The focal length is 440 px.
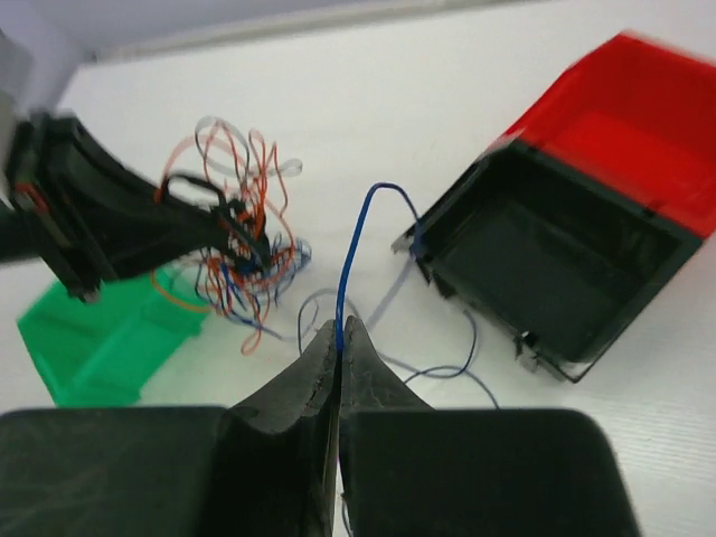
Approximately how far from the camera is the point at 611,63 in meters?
0.364

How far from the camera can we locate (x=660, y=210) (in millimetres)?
280

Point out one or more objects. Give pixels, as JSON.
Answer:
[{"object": "single blue wire", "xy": [352, 246]}]

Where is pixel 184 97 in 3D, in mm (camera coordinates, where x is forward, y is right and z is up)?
(645, -259, 256)

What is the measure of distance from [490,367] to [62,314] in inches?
17.19

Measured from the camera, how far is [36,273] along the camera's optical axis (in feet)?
1.928

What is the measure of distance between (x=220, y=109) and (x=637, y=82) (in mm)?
490

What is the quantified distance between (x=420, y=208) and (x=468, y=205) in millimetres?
67

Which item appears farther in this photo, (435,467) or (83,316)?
(83,316)

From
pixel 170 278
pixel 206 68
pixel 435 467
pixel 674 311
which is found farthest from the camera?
pixel 206 68

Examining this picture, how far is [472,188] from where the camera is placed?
368 millimetres

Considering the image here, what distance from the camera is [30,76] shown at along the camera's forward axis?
700mm

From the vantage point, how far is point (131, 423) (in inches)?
1.31

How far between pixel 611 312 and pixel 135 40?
2.718ft

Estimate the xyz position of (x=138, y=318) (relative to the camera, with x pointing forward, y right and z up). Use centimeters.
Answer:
(38.2, -19.3, -4.0)

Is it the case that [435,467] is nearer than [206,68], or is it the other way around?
[435,467]

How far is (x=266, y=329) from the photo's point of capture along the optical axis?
432 mm

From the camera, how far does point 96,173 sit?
0.814ft
